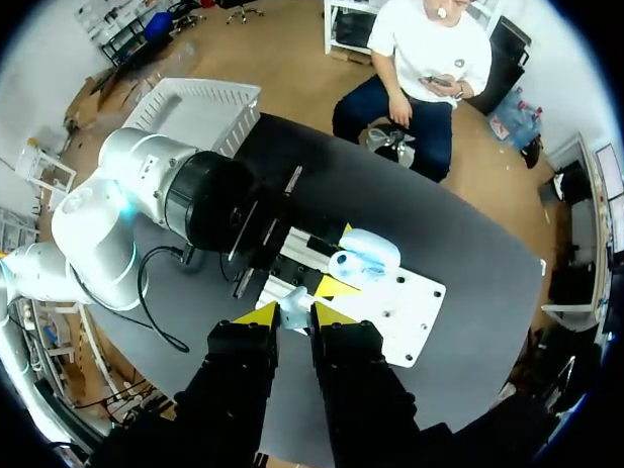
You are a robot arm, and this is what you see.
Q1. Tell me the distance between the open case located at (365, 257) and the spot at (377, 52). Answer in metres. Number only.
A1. 0.957

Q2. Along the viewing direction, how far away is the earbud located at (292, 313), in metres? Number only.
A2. 0.098

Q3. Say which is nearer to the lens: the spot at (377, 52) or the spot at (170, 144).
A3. spot at (170, 144)

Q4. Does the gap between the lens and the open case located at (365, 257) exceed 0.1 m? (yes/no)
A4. yes

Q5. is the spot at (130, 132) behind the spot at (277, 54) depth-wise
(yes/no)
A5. no

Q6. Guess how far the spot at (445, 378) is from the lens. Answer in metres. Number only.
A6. 0.295

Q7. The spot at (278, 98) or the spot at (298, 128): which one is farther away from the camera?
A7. spot at (278, 98)

